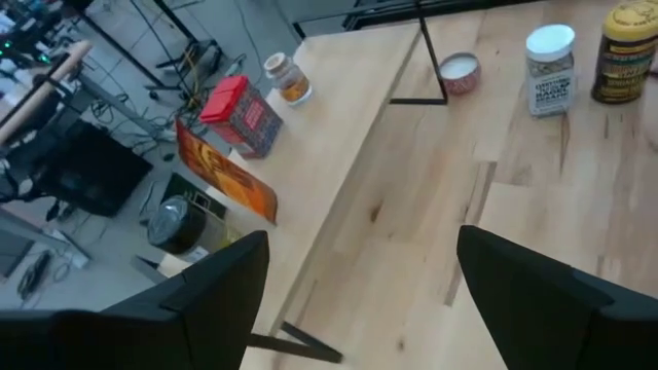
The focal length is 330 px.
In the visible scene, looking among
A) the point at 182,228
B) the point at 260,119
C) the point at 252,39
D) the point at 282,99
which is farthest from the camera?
the point at 252,39

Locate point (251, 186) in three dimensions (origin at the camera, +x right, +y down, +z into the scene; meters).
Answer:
(-0.080, -0.002, 0.333)

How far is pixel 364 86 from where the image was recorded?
397 mm

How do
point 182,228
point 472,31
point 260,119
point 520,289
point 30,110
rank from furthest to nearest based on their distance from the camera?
point 30,110 → point 472,31 → point 260,119 → point 182,228 → point 520,289

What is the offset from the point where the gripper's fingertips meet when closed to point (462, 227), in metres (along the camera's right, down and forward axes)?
(0.035, -0.005, 0.006)

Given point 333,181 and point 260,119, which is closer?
point 333,181

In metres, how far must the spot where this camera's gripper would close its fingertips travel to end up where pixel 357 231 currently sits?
0.365

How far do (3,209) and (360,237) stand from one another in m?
2.637

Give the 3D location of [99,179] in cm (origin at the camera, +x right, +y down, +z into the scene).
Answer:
(-152.8, -5.8, 216.8)

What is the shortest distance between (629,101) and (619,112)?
0.58 inches

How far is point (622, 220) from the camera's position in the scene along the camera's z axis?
335mm

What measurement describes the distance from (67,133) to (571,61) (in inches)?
99.94

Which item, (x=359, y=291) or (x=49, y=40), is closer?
(x=359, y=291)

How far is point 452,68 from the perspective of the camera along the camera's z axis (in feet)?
1.656

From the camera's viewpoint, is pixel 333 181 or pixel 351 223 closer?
pixel 333 181

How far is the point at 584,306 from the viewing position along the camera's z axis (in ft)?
0.198

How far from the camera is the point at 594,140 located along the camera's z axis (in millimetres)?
388

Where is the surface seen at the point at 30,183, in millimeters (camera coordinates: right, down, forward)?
(-1878, -29, 2052)

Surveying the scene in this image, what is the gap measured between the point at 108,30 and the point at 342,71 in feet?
10.349

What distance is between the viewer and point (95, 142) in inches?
83.12

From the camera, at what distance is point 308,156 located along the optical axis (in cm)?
37.9

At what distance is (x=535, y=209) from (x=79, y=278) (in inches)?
101.61

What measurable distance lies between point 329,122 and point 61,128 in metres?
2.370

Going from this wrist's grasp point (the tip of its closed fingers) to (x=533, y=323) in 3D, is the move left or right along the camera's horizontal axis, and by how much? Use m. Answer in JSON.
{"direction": "right", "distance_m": 0.034}

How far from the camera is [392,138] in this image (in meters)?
0.532

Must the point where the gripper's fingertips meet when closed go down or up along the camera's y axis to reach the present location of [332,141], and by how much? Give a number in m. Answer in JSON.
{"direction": "up", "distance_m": 0.072}

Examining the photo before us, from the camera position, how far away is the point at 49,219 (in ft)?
8.892
